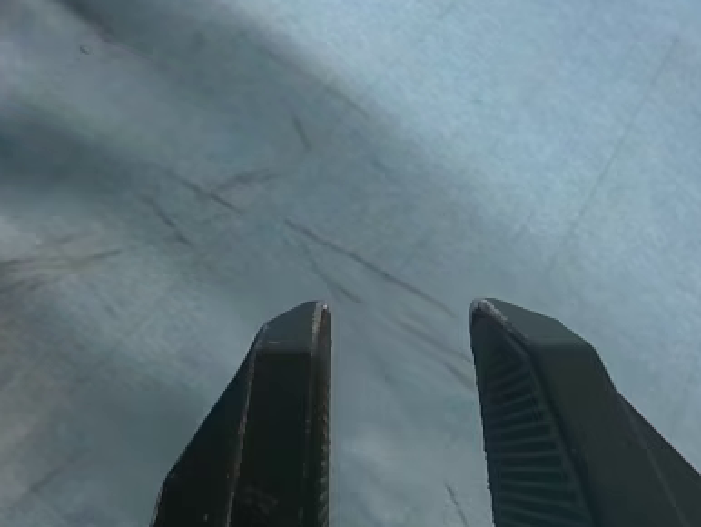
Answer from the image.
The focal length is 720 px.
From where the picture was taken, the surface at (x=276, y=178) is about 7 inches away.
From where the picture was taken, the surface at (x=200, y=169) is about 6 inches away.
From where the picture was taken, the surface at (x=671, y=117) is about 9 inches away.
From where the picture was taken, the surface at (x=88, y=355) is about 5 inches away.
